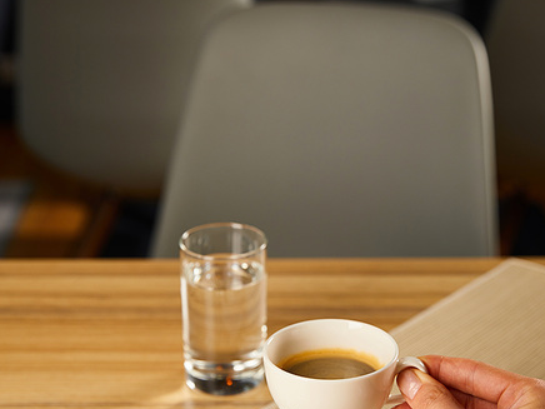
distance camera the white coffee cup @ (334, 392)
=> Roughly 97.5 centimeters.
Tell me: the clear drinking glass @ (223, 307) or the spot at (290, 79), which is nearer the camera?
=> The clear drinking glass @ (223, 307) is closer.
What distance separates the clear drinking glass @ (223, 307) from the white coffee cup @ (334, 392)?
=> I'd say 20.0 centimeters.
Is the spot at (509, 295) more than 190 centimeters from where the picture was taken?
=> no
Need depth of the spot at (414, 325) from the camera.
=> Estimated at 123.1 centimeters.
